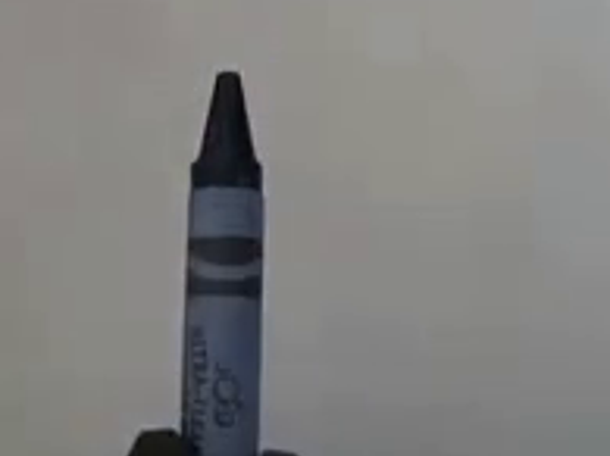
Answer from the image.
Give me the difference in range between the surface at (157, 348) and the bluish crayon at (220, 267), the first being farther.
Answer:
The surface at (157, 348) is more remote from the camera than the bluish crayon at (220, 267) by 23.1 cm.
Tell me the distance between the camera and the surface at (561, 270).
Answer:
The photo places the surface at (561, 270) at a depth of 28.2 cm.
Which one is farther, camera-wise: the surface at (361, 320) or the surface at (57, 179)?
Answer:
Of the pair the surface at (361, 320) and the surface at (57, 179), the one farther out is the surface at (57, 179).
